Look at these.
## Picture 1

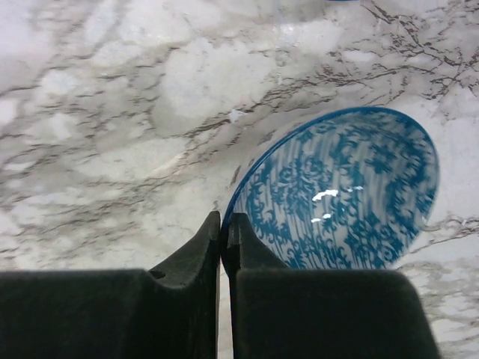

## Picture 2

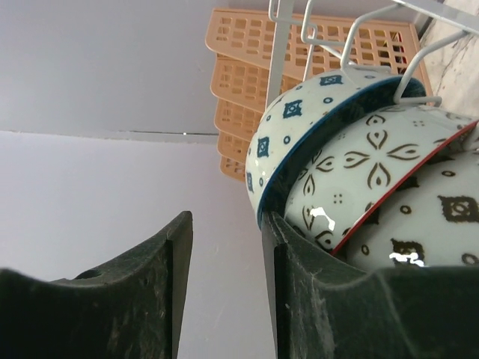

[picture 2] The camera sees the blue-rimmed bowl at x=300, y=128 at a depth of 130 mm.
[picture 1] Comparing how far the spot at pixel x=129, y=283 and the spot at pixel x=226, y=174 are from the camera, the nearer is the spot at pixel x=129, y=283.
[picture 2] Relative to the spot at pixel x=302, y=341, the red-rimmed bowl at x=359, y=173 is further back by 38 mm.
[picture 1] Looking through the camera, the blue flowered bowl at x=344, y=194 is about 185 mm away.
